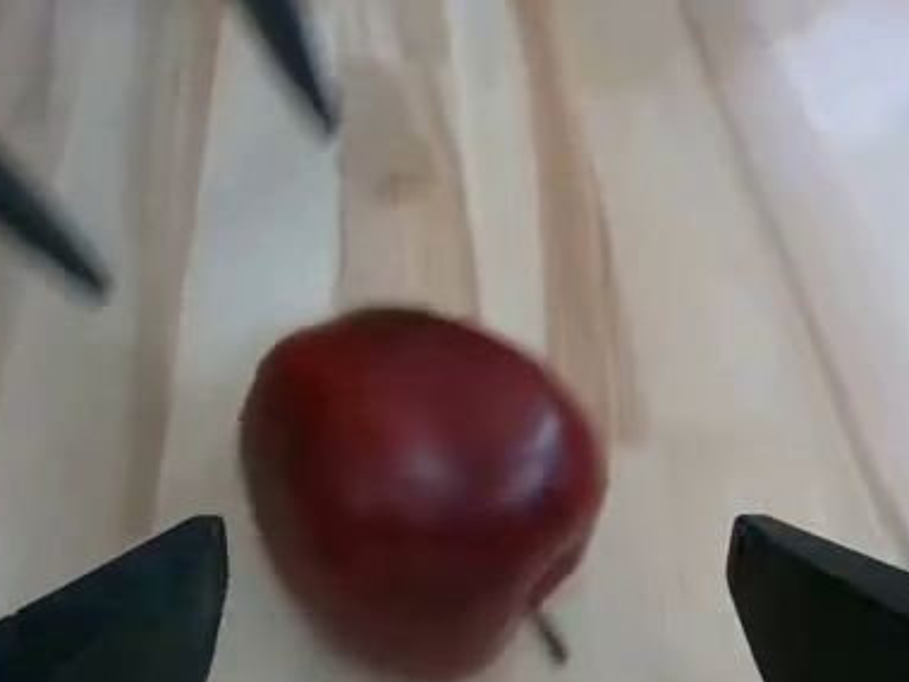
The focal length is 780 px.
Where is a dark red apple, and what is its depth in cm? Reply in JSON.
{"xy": [424, 477], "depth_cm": 13.2}
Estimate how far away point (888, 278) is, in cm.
24.6
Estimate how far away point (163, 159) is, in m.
0.259
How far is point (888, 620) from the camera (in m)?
0.076
